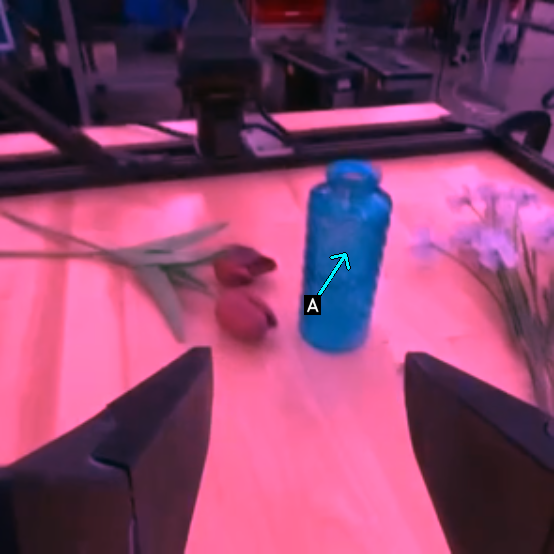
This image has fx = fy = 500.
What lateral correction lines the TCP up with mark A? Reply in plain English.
In the left-right direction, mark A is displaced from the claw by 41 millimetres right.
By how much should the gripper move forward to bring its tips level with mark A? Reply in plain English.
Only counting the approach direction, mark A is forward of the fingertip plane by 204 millimetres.
